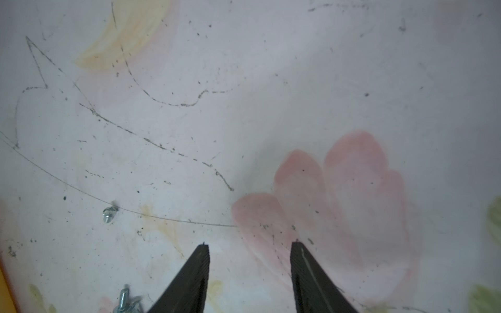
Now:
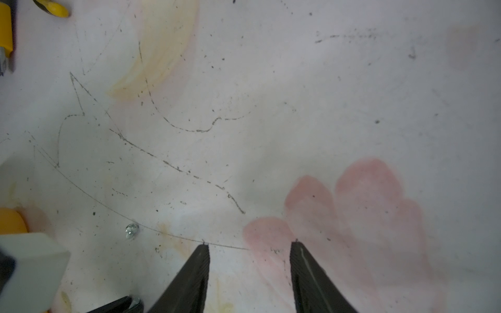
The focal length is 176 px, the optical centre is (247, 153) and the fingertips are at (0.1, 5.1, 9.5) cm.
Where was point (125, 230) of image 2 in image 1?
[102, 214]
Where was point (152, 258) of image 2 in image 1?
[134, 242]
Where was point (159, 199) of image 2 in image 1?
[140, 180]
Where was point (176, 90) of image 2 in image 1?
[157, 60]
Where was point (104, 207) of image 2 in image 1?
[76, 191]
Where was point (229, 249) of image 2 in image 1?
[217, 227]
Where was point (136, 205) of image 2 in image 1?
[114, 187]
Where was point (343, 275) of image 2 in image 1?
[329, 245]
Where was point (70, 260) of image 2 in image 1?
[38, 251]
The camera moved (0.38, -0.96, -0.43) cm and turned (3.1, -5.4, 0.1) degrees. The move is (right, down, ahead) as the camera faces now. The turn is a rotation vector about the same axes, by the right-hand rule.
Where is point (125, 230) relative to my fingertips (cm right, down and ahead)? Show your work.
Match in image 1: (102, 214)
Lens distortion: small, but non-square pixels can throw off triangulation
Depth ≈ 17.5 cm
Right of the camera ≈ -12.2 cm
Down from the camera ≈ 7.1 cm
From the fingertips = (right, down, depth) - fingertips = (-12.2, 7.1, 17.5) - (0.1, 5.1, 9.5) = (-12.3, 2.0, 8.0) cm
Between the fingers? no
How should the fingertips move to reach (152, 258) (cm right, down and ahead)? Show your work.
Match in image 1: (134, 242)
Lens distortion: small
Corrected for the turn = (134, 242) rotated by (-3.1, 5.4, -0.1) degrees = (154, 249)
Shift in y = 249 - 258 = -9 px, too small to triangulate
Depth ≈ 16.3 cm
Right of the camera ≈ -8.8 cm
Down from the camera ≈ 9.1 cm
From the fingertips = (right, down, depth) - fingertips = (-8.8, 9.1, 16.3) - (0.1, 5.1, 9.5) = (-8.9, 4.0, 6.8) cm
Between the fingers? no
